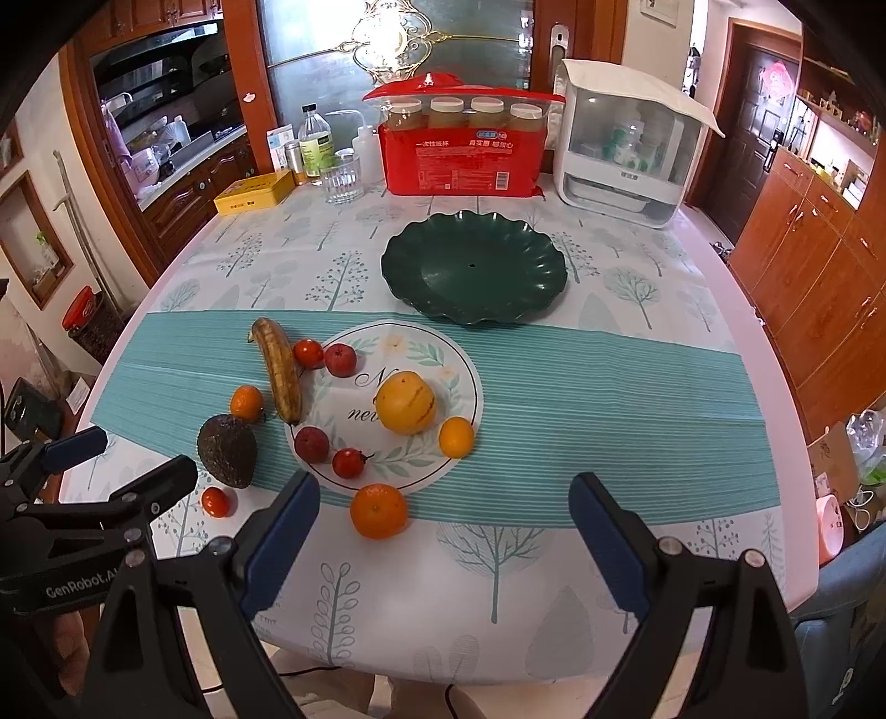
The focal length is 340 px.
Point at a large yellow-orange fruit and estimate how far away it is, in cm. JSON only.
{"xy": [406, 402], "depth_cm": 27.5}
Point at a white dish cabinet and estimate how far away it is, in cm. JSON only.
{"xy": [632, 146], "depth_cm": 41.8}
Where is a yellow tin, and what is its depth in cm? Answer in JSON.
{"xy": [255, 192], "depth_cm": 56.3}
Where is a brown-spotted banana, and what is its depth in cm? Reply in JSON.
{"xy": [278, 369], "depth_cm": 30.7}
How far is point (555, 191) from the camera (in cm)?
59.1
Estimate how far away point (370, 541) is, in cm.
25.7
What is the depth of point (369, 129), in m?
0.532
